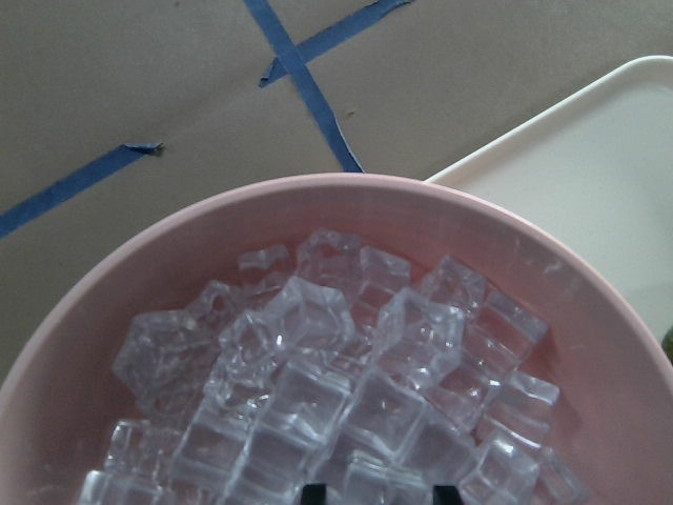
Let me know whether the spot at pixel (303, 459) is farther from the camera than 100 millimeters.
yes
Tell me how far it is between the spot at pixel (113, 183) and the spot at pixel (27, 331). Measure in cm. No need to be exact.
8 centimeters
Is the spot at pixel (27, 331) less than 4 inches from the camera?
no
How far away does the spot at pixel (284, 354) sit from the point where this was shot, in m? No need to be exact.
0.17 meters
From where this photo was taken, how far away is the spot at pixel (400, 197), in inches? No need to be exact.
7 inches
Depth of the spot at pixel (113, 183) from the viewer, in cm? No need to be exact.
23 centimeters
